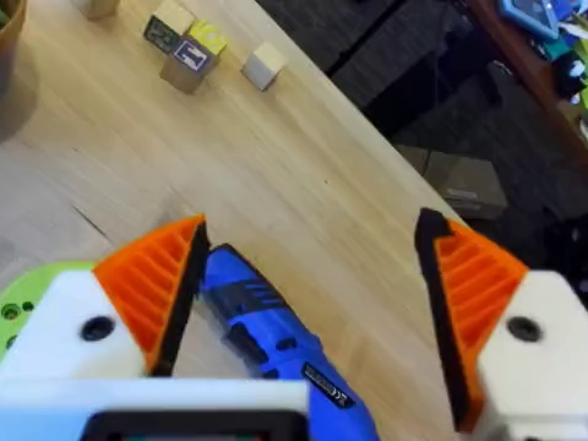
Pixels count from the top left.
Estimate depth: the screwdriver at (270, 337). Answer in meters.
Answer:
0.325m.
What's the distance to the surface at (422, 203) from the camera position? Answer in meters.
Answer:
0.535m.
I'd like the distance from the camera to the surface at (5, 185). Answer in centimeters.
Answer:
30.4cm.
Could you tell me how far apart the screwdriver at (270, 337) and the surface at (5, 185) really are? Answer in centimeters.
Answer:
20.8cm.
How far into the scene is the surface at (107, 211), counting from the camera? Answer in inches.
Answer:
13.2in.
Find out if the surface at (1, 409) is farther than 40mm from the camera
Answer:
Yep.
